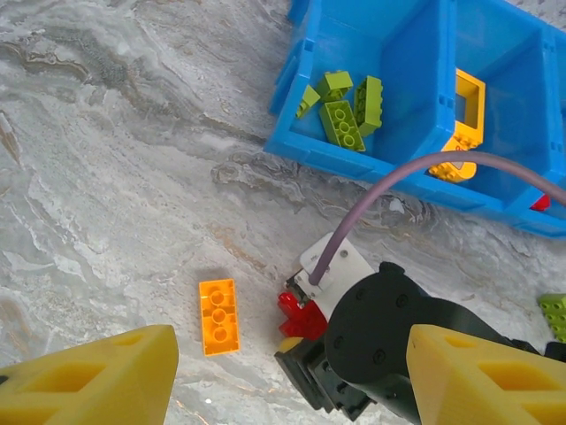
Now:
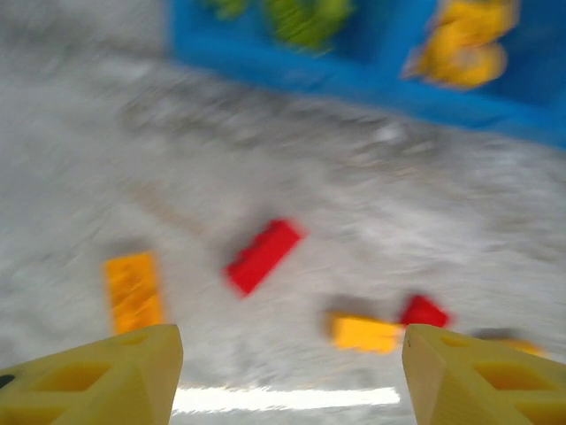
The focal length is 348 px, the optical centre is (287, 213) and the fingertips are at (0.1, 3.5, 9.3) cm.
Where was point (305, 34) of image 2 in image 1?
[352, 134]
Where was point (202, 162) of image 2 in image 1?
[266, 214]
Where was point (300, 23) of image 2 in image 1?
[350, 126]
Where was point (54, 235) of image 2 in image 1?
[157, 259]
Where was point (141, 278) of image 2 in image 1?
[223, 298]
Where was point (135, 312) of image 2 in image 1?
[217, 324]
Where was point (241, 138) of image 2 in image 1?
[295, 199]
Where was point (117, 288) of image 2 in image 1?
[206, 304]
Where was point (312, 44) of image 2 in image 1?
[356, 142]
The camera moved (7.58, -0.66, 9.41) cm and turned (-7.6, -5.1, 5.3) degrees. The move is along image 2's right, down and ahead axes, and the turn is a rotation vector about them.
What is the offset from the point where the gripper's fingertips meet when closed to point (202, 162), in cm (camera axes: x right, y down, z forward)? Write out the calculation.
In image 1: (266, 214)
Lens distortion: small
Without the rotation = (266, 214) rotated by (7.6, 5.1, -5.3) degrees = (295, 168)
Disparity in x = 295 - 202 = 93 px
Pixels from centre = 295 - 287 = 8 px
Depth = (focal length × move right - pixels from centre × move ahead) / disparity = (348 × 7.58 - 8 × 9.41) / 93 = (2637.84 - 75.28) / 93 = 2562.56 / 93 = 27.6 cm
Right of the camera = (x - centre x) × depth / focal length = (202 - 287) × 27.6 / 348 = -6.7 cm
Down from the camera = (y - centre y) × depth / focal length = (162 - 213) × 27.6 / 348 = -4.0 cm
From the fingertips = (right, down, depth) - fingertips = (-6.7, -4.0, 27.6) - (0.1, 3.5, 9.3) = (-6.8, -7.5, 18.3) cm
If I closed now, would that point be between the fingertips? no
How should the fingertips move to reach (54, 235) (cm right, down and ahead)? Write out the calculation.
In image 1: (157, 259)
Lens distortion: small
Without the rotation = (157, 259) rotated by (7.6, 5.1, -5.3) degrees = (195, 222)
Disparity in x = 195 - 54 = 141 px
Pixels from centre = 195 - 287 = -92 px
Depth = (focal length × move right - pixels from centre × move ahead) / disparity = (348 × 7.58 - (-92) × 9.41) / 141 = (2637.84 - (-865.72)) / 141 = 3503.56 / 141 = 24.8 cm
Right of the camera ≈ -16.8 cm
Down from the camera ≈ 1.7 cm
From the fingertips = (right, down, depth) - fingertips = (-16.8, 1.7, 24.8) - (0.1, 3.5, 9.3) = (-16.9, -1.8, 15.5) cm
If I closed now, would that point be between the fingertips? no
